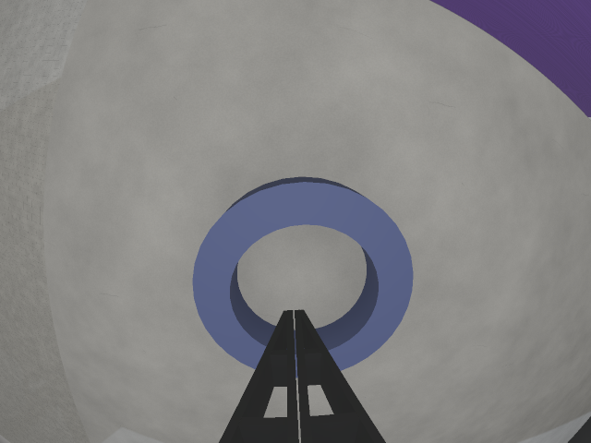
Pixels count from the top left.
Could you check if the spot at (434, 343) is closer to the camera than 40 centimetres?
Answer: yep
What distance separates the spot at (241, 312) from the spot at (573, 241)?
Answer: around 27.9 centimetres
the spot at (500, 417) further from lens than the spot at (573, 241)
Answer: yep
Depth comparison between the spot at (241, 312) and the spot at (585, 288): which is farther?
Answer: the spot at (585, 288)
